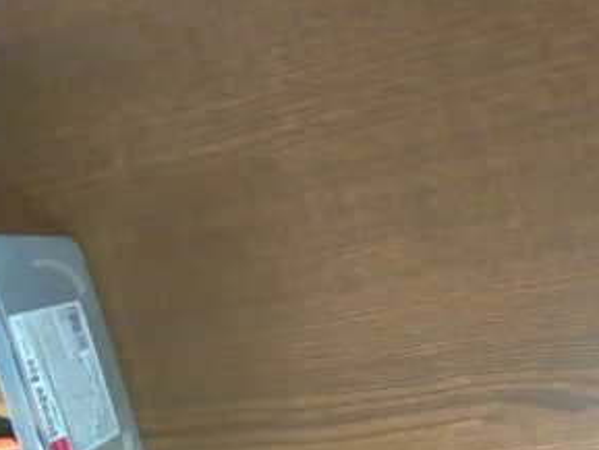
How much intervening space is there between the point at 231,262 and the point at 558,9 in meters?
0.225

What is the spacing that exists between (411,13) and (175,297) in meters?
0.212

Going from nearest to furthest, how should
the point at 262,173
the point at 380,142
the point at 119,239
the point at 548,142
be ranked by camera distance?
1. the point at 548,142
2. the point at 380,142
3. the point at 262,173
4. the point at 119,239

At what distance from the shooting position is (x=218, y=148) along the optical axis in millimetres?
400

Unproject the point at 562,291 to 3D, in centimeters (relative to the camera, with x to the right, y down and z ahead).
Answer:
(13.8, 3.5, 33.6)

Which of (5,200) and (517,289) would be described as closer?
(517,289)

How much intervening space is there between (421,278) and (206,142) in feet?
0.482

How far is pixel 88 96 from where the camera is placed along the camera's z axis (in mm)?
427

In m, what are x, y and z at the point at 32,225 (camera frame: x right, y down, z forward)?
(-0.163, 0.001, 0.446)

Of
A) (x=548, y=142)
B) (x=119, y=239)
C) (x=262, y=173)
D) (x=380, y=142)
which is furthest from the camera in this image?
(x=119, y=239)

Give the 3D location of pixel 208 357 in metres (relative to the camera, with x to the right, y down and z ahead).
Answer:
(-0.053, 0.079, 0.408)

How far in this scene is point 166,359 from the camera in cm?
41.8

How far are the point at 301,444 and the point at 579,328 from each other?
6.80 inches

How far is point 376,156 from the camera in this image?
368 mm

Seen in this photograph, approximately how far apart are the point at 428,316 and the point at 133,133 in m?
0.204

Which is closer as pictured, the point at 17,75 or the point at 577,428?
the point at 577,428

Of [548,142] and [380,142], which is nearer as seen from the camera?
[548,142]

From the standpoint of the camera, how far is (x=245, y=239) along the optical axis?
397mm

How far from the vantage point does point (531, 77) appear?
0.337 metres

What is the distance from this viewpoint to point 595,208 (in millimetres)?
329

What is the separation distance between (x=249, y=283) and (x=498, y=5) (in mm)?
204

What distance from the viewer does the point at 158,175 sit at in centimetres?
41.4

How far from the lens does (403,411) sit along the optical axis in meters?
0.369
